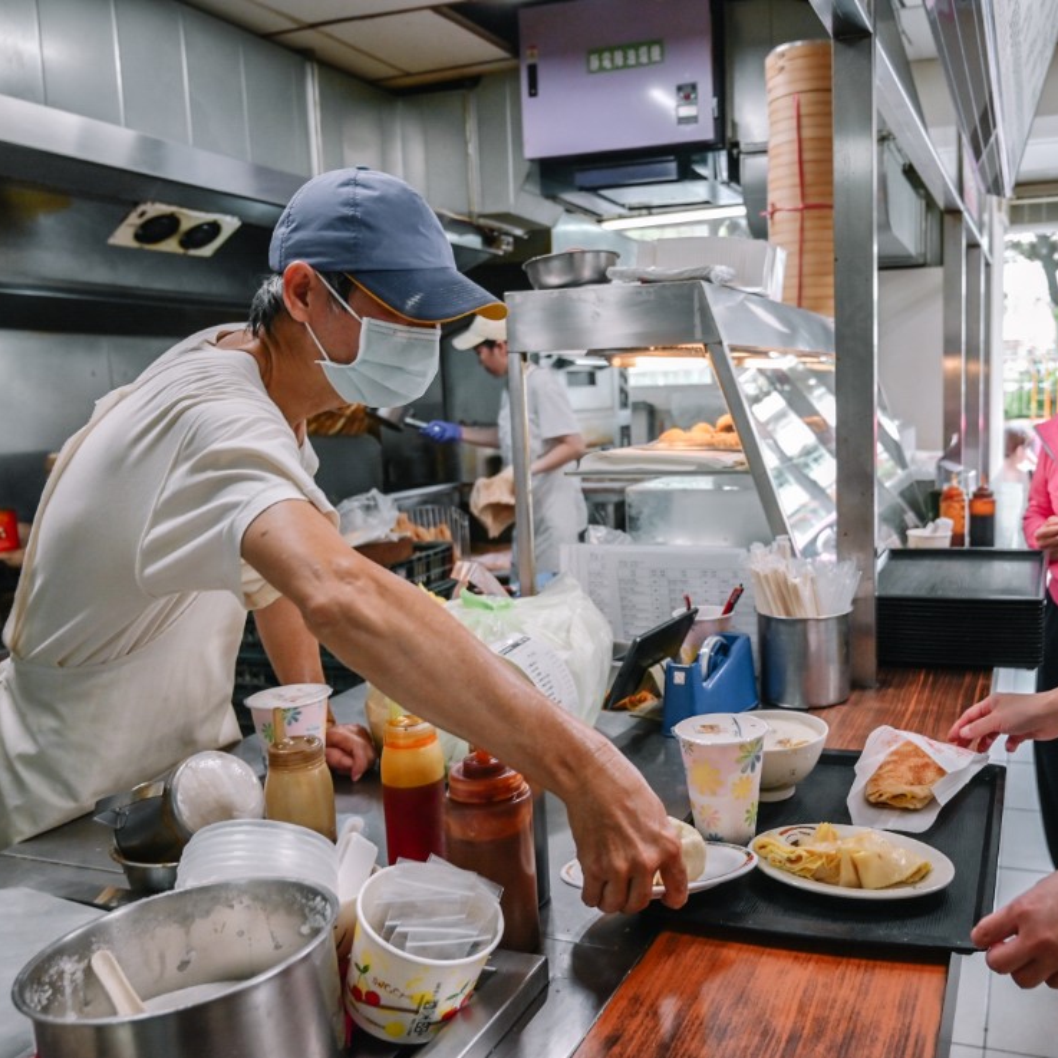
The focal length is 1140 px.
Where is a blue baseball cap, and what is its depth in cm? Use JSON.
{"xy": [378, 244], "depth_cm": 141.2}
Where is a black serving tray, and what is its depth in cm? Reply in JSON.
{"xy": [841, 915], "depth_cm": 110.9}
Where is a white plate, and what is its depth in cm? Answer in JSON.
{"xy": [844, 830], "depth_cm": 124.1}
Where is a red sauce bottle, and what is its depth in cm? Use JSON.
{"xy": [497, 840], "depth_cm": 102.8}
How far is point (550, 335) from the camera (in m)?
1.943
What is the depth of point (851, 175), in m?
1.866
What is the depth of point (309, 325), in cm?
147.2
